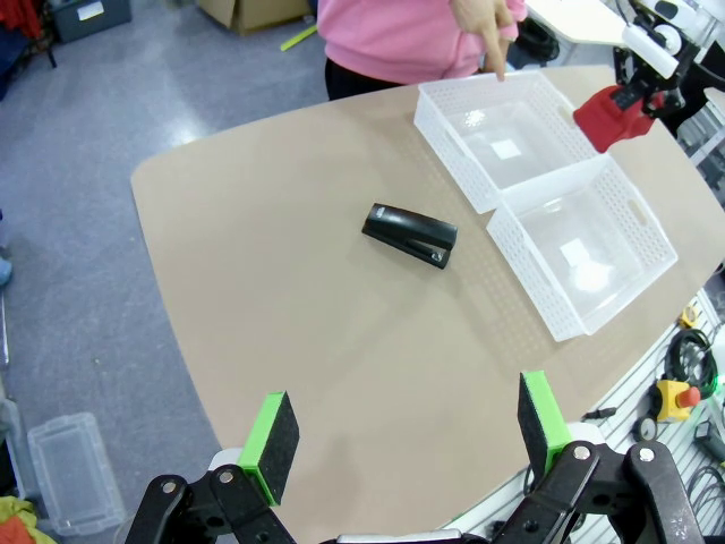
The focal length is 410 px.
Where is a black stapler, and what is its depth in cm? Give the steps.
Position in the image: (424, 237)
Edges: (368, 215), (450, 248)
Span in pixels = √((450 − 368)² + (248 − 215)²) = 88 px
Physical span ≈ 10.9 cm
Depth = focal length × physical span ÷ span in pixels = 410 × 10.9 ÷ 88 = 50.8 cm
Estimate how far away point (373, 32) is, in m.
0.654
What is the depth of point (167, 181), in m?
0.517
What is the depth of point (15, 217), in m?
1.365
